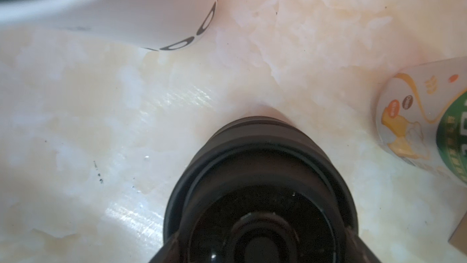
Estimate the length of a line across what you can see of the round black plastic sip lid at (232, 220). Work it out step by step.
Actual size ≈ 8.5 cm
Edge pixels: (164, 220), (356, 220)
Size in the image = 356 - 164 = 192 px
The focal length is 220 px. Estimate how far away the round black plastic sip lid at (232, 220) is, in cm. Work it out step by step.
Distance from the camera = focal length · actual size / size in the image = 220 · 8.5 / 192 = 9.7 cm
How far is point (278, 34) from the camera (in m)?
0.152
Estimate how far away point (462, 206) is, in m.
0.179
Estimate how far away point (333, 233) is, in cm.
8.8
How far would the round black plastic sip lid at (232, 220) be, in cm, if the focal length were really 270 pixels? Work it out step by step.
Distance from the camera = focal length · actual size / size in the image = 270 · 8.5 / 192 = 12.0 cm
